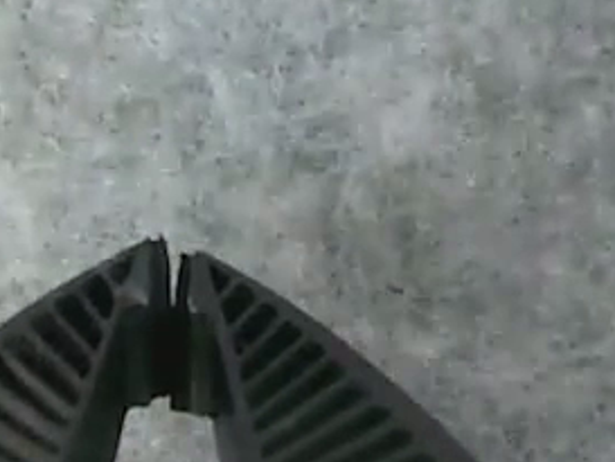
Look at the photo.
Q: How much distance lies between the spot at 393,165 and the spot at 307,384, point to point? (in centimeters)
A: About 4.3 centimeters.
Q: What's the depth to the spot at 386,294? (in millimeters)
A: It's 139 millimeters away.
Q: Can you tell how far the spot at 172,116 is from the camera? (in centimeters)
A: Roughly 13.9 centimeters.
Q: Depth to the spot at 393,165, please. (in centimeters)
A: Close to 13.9 centimeters.
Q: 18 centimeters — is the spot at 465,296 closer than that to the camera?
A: yep
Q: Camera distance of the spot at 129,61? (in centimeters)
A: It's 13.9 centimeters away.
